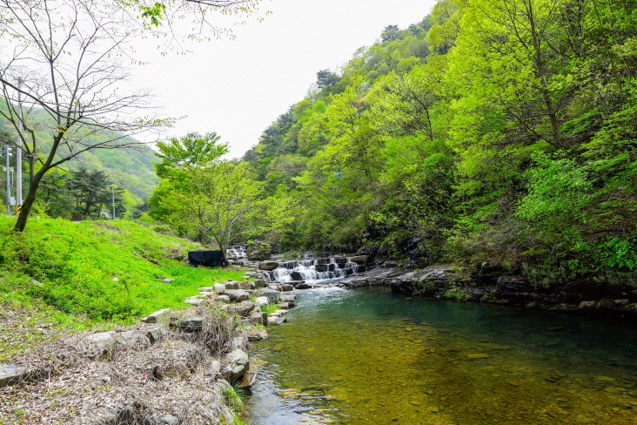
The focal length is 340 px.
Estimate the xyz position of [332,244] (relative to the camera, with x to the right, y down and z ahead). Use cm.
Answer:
(103, 234, 2365)

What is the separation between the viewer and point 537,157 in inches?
376

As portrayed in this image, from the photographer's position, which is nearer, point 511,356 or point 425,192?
point 511,356

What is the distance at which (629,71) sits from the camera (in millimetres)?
8458

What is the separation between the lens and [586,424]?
3.84 m

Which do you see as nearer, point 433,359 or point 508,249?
point 433,359

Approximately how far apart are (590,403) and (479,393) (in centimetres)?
134

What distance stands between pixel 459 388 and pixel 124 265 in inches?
382

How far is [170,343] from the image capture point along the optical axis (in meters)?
4.98

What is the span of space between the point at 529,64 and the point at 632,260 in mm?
6556

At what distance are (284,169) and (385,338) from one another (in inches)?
1031

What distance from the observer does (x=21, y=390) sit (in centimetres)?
303

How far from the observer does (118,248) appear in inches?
487

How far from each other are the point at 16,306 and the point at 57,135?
4102 millimetres

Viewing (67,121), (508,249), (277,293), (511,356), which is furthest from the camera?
(277,293)

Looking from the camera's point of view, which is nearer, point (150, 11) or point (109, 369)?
point (109, 369)

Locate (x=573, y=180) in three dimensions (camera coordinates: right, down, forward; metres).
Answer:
(6.16, -0.73, 8.18)

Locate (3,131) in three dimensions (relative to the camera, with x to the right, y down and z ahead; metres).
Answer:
(-11.13, -2.79, 12.12)

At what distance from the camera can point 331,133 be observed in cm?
2738

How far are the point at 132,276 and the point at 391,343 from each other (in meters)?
7.04

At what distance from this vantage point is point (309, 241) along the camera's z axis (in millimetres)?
26066

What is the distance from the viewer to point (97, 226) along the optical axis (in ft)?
51.5

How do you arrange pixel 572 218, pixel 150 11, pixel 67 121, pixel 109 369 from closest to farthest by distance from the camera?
pixel 109 369 < pixel 150 11 < pixel 67 121 < pixel 572 218
